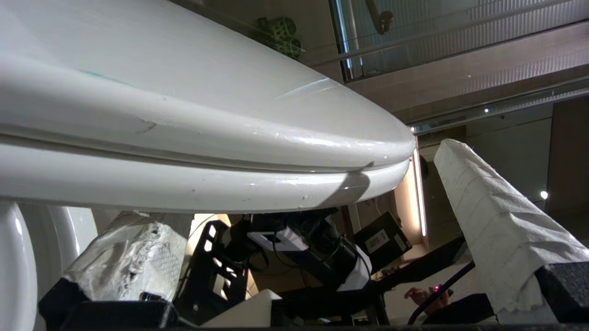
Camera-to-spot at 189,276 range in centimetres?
Depth: 61.5 cm.

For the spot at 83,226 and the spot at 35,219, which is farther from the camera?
My answer is the spot at 83,226.

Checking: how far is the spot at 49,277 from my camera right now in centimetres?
It's about 33.9 cm away.

